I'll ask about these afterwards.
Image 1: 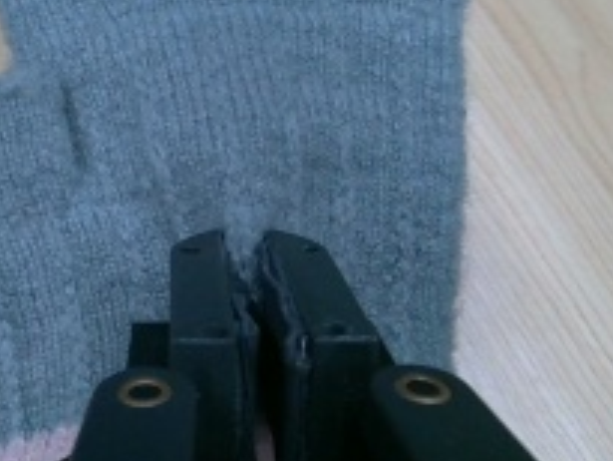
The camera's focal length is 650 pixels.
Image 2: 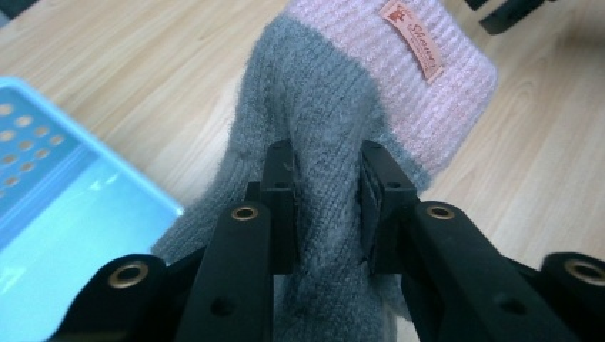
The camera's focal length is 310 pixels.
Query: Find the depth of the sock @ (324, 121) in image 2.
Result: 9.9 centimeters.
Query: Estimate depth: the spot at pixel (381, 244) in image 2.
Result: 8.2 centimeters.
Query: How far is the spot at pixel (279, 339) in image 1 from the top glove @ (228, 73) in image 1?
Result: 6.0 centimeters.
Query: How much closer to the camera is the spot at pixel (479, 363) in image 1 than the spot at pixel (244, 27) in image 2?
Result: 12.4 centimeters.
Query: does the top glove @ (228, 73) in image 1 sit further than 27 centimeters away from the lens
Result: No.
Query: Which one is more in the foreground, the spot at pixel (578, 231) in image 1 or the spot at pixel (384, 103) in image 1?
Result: The spot at pixel (384, 103) in image 1.
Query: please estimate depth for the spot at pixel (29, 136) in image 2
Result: 24.2 centimeters.
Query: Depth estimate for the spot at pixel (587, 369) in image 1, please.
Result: 21.9 centimeters.
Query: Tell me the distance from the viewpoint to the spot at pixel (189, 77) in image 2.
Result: 31.4 centimeters.
